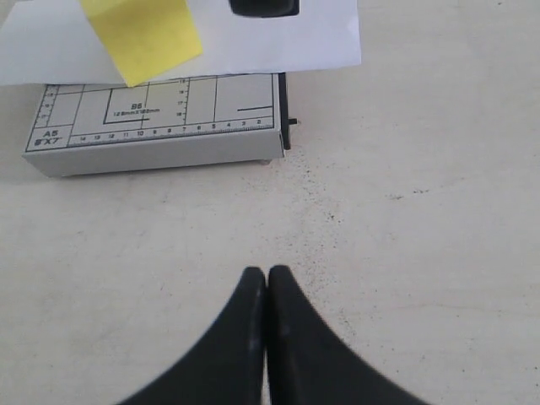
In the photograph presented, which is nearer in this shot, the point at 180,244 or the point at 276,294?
the point at 276,294

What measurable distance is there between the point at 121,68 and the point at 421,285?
240 millimetres

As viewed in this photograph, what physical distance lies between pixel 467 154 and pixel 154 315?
0.740 ft

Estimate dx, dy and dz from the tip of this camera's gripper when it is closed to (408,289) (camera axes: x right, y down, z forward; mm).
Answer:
(81, 28, 119)

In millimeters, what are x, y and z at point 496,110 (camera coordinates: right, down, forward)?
(159, -52, 292)

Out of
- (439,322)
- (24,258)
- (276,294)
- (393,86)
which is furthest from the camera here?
(393,86)

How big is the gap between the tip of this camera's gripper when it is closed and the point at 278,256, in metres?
0.142

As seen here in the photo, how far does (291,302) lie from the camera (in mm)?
94

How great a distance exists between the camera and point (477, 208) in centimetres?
25.8

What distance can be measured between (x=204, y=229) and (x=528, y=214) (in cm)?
20.1

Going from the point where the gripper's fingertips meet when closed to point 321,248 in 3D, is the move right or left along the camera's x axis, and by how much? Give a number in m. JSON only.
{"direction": "right", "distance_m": 0.034}

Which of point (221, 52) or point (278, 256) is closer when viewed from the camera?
point (278, 256)

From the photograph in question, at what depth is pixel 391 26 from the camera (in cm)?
34.9

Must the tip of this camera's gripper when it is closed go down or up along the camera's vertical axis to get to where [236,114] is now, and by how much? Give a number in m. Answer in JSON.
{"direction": "up", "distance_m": 0.079}

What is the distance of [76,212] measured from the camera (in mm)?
302

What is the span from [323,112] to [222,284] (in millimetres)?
147

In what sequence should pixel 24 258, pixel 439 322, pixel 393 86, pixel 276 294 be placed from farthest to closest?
pixel 393 86
pixel 24 258
pixel 439 322
pixel 276 294

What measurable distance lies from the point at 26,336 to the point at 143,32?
0.679ft

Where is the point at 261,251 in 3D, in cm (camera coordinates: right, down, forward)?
(-0.4, 4.3, 26.5)

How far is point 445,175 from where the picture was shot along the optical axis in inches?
10.73

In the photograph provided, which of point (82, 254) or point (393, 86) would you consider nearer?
point (82, 254)

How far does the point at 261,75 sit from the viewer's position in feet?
0.958

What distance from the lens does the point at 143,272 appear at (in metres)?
0.270

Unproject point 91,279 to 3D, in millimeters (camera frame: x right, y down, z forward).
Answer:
(-115, 62, 273)

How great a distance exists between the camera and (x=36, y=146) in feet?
0.954

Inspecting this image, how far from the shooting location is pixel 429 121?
0.296 m
